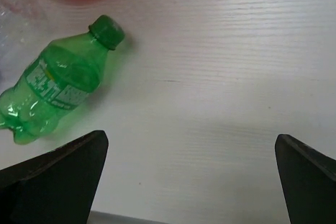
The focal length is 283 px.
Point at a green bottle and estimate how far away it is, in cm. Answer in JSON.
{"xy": [55, 79], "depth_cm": 26.0}
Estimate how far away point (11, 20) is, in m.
0.34
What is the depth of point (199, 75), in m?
0.29
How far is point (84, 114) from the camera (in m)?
0.32
